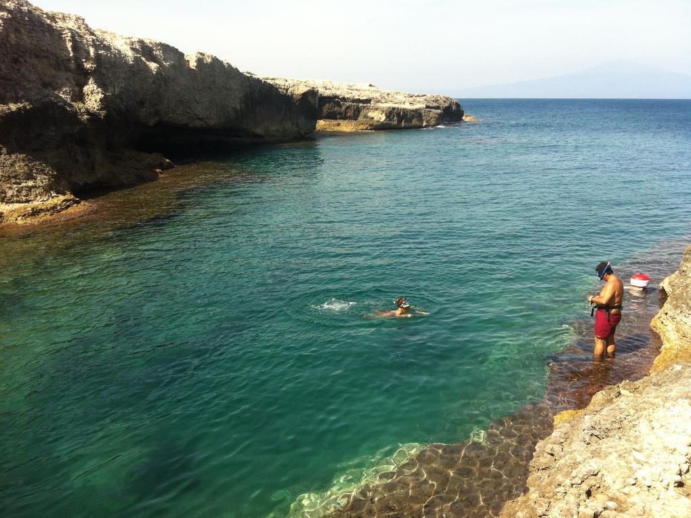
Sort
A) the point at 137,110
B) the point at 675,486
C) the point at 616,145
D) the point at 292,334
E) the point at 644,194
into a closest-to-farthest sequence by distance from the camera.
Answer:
1. the point at 675,486
2. the point at 292,334
3. the point at 644,194
4. the point at 137,110
5. the point at 616,145

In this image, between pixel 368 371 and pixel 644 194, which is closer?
pixel 368 371

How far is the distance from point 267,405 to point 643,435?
27.6ft

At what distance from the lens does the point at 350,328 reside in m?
15.8

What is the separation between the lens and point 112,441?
10844 mm

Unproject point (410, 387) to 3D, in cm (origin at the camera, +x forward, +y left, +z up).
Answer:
(1267, -183, -360)

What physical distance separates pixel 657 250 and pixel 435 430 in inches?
720

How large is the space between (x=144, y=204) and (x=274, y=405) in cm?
2481

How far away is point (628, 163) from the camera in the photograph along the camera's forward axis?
48269mm

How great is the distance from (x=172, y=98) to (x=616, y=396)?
46.5 metres

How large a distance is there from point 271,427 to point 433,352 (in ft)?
18.4

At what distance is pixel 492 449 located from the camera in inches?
406

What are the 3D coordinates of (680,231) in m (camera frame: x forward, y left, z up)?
(25.72, -19.04, 1.58)

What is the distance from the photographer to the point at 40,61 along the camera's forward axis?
3303 centimetres

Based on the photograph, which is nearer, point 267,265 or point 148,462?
point 148,462

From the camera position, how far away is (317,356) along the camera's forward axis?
1418cm

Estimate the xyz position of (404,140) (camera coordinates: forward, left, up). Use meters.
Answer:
(72.49, -9.37, 18.97)

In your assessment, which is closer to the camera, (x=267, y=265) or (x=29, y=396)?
(x=29, y=396)

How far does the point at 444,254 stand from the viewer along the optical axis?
22.3 m

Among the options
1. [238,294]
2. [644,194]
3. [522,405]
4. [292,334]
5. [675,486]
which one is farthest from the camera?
[644,194]

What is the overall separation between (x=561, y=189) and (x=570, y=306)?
74.5 feet

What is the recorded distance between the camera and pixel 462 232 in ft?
83.9

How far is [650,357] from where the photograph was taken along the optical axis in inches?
532
